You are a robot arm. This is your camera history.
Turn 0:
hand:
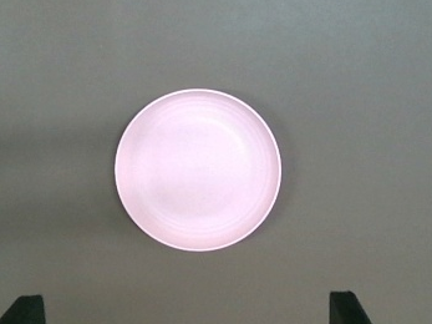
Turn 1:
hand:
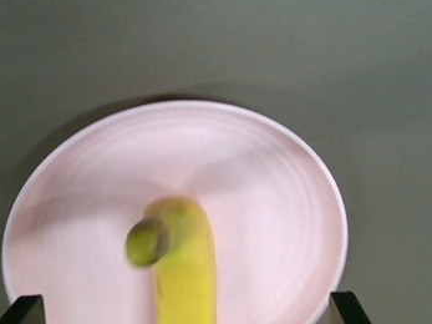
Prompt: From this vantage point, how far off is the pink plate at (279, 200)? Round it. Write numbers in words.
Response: eleven inches

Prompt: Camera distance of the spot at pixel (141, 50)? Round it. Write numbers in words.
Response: ten inches

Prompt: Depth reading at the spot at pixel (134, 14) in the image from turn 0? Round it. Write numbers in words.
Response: twenty-two inches

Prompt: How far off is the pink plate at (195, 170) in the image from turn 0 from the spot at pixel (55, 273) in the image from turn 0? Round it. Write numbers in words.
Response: nine inches

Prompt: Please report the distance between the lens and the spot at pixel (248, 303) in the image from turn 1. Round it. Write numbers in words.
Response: twelve inches

